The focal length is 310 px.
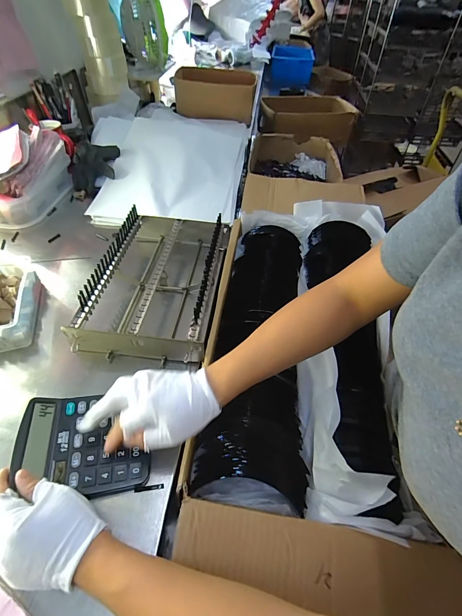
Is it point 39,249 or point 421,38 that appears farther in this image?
point 421,38

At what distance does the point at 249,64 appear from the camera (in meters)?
1.878

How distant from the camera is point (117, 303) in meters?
0.594

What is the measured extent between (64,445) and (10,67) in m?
0.942

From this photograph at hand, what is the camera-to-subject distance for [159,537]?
33.6 cm

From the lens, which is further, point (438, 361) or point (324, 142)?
point (324, 142)

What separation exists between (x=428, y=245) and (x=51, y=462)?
449mm

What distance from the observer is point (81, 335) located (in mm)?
453

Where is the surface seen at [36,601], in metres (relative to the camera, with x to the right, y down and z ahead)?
(-0.190, 0.286, 0.299)

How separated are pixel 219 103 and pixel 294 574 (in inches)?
51.50

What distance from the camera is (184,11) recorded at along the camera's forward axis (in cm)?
189.2

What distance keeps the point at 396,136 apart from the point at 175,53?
1514 mm

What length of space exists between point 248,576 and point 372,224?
26.50 inches

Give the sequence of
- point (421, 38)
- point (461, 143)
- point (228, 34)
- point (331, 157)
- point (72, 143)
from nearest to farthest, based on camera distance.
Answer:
point (72, 143) < point (331, 157) < point (421, 38) < point (461, 143) < point (228, 34)

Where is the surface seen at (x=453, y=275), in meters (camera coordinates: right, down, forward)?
(0.166, -0.024, 0.228)

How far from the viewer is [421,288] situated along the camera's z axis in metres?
0.254

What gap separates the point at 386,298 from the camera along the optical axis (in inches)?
13.57

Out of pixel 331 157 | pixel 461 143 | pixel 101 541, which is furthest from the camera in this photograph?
pixel 461 143

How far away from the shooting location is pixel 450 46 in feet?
5.794

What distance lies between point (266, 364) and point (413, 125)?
7.756ft

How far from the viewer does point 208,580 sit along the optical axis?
270 mm

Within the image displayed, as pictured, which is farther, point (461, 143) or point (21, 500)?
point (461, 143)

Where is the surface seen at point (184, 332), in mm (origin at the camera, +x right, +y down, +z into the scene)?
(-88, 48, 586)
